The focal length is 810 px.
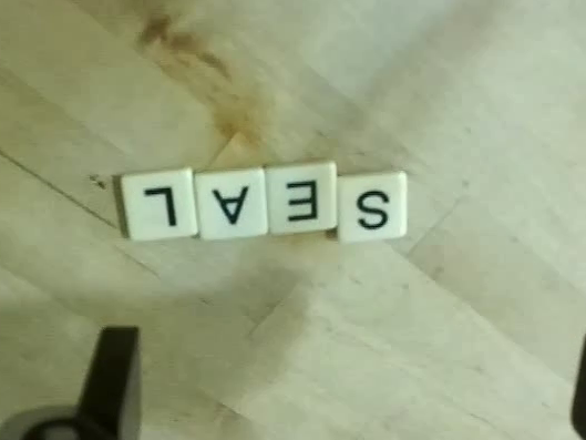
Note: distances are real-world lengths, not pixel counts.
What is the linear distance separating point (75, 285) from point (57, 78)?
5.8cm

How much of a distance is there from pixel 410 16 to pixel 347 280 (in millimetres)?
73

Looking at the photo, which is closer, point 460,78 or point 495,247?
point 460,78

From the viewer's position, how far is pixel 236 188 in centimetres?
21.4

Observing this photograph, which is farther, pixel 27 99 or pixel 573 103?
pixel 573 103

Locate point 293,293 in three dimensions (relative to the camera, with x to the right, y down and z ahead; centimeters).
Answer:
(0.0, 2.1, 23.3)

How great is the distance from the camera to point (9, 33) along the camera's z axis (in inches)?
7.66

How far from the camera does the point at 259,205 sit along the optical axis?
0.217m

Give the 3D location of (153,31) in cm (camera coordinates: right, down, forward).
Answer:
(-3.4, -4.6, 20.0)

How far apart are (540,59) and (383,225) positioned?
0.057m

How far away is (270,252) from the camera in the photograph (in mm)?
227

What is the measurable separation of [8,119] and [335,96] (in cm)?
8.4

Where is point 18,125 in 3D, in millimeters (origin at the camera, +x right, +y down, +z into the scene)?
(-70, -24, 203)

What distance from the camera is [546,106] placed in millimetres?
223

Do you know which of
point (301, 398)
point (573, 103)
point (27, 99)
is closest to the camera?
point (27, 99)

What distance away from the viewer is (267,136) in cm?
21.4

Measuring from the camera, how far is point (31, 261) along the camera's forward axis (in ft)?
0.714

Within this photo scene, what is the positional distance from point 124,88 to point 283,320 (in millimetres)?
81

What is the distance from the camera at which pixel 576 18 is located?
0.215m

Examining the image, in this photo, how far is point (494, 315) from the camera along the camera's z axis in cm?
24.5

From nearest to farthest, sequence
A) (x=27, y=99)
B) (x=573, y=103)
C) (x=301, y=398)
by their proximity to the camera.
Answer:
(x=27, y=99), (x=573, y=103), (x=301, y=398)

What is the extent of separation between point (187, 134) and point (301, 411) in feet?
0.311
